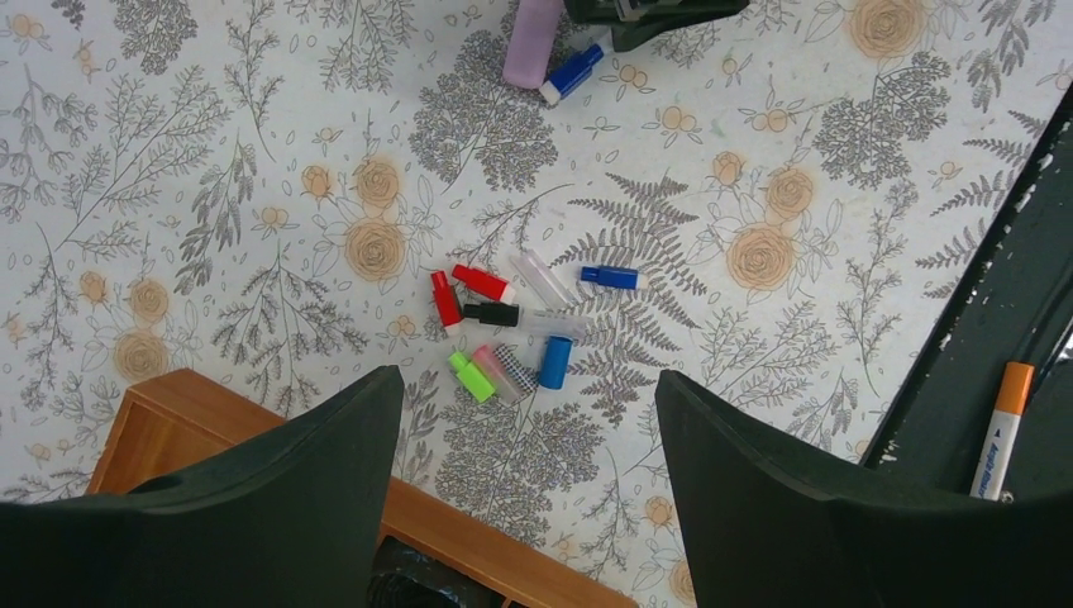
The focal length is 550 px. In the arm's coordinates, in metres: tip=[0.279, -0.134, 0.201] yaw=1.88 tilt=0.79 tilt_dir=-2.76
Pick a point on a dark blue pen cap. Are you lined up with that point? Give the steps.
Dark blue pen cap: at (557, 354)
Going straight down, the gripper lands at: (557, 314)
Error right in the picture: about 0.000 m
Error up in the picture: about -0.023 m
Picture right, in the arm's axes = (cos(yaw), sin(yaw)) = (cos(1.88), sin(1.88)) = (-0.304, 0.953)
Picture up, in the arm's axes = (-sin(yaw), cos(yaw)) = (-0.953, -0.304)
Move = error right * picture right + error up * picture up = 0.000 * (-0.304, 0.953) + (-0.023) * (-0.953, -0.304) = (0.022, 0.007) m
Target = tip + move = (0.279, -0.134) + (0.022, 0.007) = (0.301, -0.127) m
Distance to move = sqrt(0.022^2 + 0.007^2) = 0.023 m
Lined up (within 0.02 m)? 0.023 >= 0.02, so no
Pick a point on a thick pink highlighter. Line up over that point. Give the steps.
Thick pink highlighter: at (534, 51)
Going straight down, the gripper lands at: (557, 314)
Error right in the picture: about -0.014 m
Error up in the picture: about 0.150 m
Picture right, in the arm's axes = (cos(yaw), sin(yaw)) = (cos(1.88), sin(1.88)) = (-0.304, 0.953)
Picture up, in the arm's axes = (-sin(yaw), cos(yaw)) = (-0.953, -0.304)
Move = error right * picture right + error up * picture up = -0.014 * (-0.304, 0.953) + 0.150 * (-0.953, -0.304) = (-0.139, -0.059) m
Target = tip + move = (0.279, -0.134) + (-0.139, -0.059) = (0.140, -0.193) m
Distance to move = sqrt((-0.139)^2 + (-0.059)^2) = 0.151 m
Already lined up (within 0.02 m)? 0.151 >= 0.02, so no
